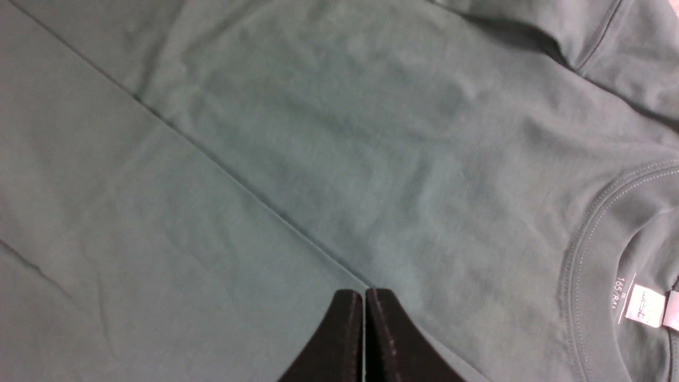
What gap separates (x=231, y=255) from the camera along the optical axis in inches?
10.33

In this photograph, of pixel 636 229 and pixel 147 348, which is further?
pixel 636 229

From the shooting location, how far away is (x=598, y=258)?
0.279 m

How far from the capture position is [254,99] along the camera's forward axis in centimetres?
27.5

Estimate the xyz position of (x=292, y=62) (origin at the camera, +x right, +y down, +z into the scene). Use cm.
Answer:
(-3.3, -8.0, 27.9)

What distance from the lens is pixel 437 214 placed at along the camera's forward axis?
27.5cm

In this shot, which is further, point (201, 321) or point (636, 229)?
point (636, 229)

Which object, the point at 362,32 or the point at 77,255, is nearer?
the point at 77,255

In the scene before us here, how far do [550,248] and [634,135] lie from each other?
0.088m

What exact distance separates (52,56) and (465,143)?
23.7 cm

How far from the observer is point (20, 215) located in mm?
255

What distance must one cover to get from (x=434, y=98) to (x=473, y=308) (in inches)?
4.82

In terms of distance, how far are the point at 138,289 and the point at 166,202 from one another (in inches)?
1.90

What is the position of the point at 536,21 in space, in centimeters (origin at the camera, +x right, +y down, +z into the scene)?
(11.3, -10.8, 29.4)

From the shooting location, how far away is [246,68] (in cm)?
27.7

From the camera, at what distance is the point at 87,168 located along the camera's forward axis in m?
0.261

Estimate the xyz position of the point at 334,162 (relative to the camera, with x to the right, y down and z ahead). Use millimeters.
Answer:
(-9, -21, 274)

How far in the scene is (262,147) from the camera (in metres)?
0.272

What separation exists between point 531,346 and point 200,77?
24.0cm

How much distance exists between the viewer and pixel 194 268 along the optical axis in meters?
0.260

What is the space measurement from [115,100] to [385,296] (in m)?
0.223
